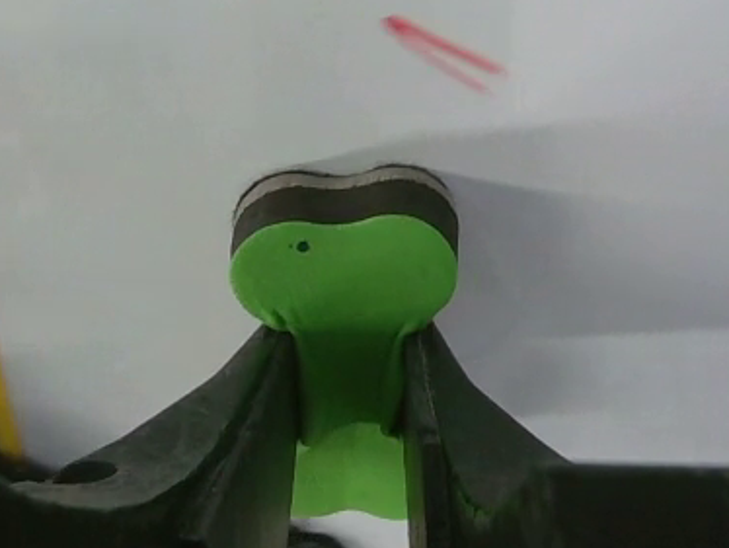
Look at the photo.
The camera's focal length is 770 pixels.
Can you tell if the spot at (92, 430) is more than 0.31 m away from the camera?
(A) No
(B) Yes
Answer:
A
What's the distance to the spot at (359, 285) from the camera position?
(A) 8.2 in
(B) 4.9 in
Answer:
B
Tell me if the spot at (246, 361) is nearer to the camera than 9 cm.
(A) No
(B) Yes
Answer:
A
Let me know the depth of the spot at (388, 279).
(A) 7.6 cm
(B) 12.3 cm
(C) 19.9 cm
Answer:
B
